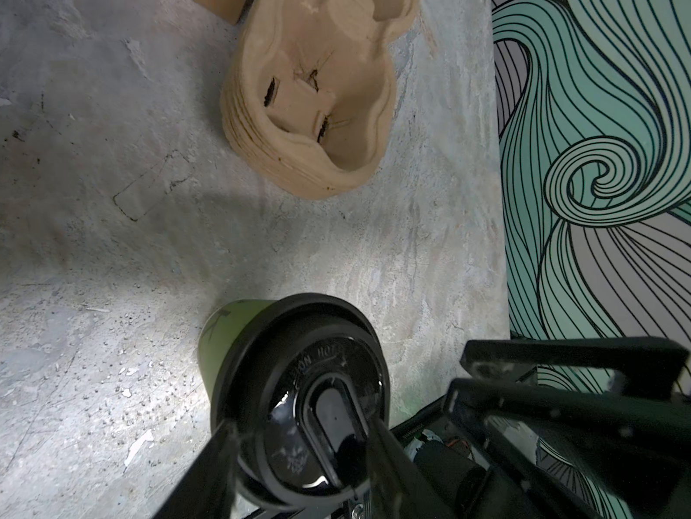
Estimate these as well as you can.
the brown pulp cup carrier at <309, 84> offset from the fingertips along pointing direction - 19.1 centimetres
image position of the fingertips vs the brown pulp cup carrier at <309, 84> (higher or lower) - lower
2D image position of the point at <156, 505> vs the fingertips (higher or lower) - lower
